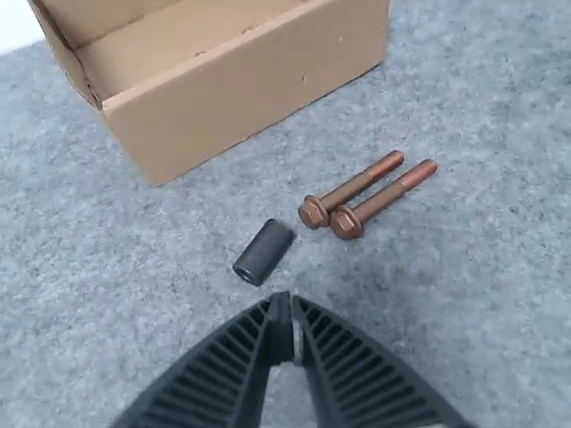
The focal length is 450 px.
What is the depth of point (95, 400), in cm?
21.8
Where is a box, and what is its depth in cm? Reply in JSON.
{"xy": [251, 84], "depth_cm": 27.0}
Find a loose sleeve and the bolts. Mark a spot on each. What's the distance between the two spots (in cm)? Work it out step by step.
Loose sleeve: pixel (265, 250), depth ~ 23.5 cm
Bolts: pixel (381, 198), depth ~ 25.4 cm
Difference in the image plane ~ 7.0 cm
Depth difference = 25.4 - 23.5 = 1.9 cm
Distance = sqrt(difference in the image plane**2 + depth difference**2) = sqrt(7.0**2 + 1.9**2) = 7.3 cm
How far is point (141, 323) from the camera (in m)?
0.237
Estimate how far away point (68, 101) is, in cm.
34.0
